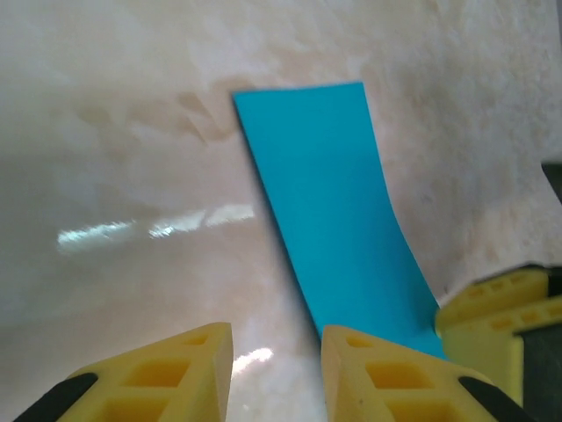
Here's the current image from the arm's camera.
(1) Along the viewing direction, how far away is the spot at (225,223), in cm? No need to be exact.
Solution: About 14 centimetres from the camera.
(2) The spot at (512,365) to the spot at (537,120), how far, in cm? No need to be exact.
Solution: About 39 centimetres, straight-line.
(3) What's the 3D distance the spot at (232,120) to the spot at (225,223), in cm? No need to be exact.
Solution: The distance is about 4 centimetres.
